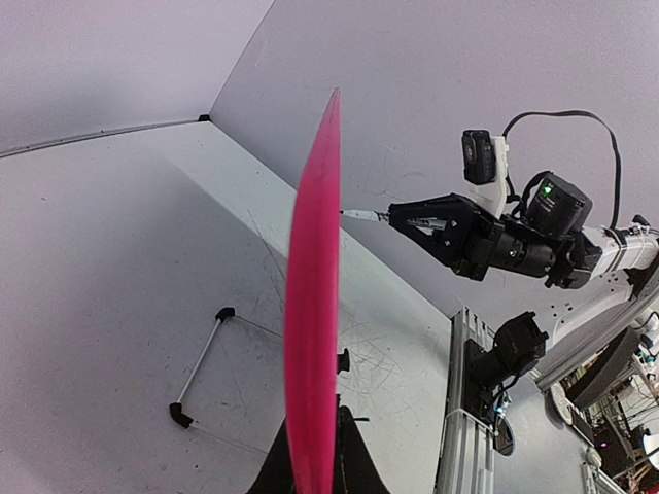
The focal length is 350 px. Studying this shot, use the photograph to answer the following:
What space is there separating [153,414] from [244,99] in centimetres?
67.4

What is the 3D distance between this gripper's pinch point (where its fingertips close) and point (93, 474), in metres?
0.239

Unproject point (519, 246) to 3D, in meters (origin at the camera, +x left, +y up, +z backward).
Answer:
(-0.215, -0.006, -0.338)

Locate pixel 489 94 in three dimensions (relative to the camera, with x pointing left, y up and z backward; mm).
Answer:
(-315, 272, -563)

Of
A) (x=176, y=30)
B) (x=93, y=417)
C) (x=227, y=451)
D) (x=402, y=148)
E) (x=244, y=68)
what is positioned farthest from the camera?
(x=244, y=68)

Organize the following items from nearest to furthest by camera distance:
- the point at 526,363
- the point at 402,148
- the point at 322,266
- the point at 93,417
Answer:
the point at 322,266 < the point at 93,417 < the point at 526,363 < the point at 402,148

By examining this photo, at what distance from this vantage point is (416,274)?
730 millimetres

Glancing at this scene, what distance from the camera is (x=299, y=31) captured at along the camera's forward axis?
0.644 m

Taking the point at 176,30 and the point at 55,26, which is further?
the point at 176,30

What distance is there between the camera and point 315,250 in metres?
0.064

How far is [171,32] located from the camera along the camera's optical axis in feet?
1.604

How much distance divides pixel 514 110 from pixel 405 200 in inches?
11.19

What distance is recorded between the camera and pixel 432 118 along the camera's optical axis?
24.39 inches

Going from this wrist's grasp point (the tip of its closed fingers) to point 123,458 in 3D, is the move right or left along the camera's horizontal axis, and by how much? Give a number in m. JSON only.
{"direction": "left", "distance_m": 0.160}

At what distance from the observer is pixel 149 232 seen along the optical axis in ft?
1.361

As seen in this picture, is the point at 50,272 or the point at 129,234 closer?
the point at 50,272

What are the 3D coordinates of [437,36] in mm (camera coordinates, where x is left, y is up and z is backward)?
(-219, 383, -559)

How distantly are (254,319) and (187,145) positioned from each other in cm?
38.4

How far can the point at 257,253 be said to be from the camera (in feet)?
1.681

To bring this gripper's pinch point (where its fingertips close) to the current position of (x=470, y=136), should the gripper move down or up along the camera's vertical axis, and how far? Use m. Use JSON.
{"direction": "up", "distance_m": 0.154}

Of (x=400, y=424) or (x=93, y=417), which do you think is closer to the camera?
(x=93, y=417)

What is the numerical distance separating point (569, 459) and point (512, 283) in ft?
1.496

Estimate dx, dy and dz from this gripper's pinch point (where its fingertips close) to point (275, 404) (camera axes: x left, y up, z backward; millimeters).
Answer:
(48, -122, -248)

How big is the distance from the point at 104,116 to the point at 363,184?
0.517 meters

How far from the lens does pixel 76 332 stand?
10.45 inches

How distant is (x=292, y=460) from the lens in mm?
63

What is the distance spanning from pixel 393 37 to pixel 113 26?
49.2 centimetres
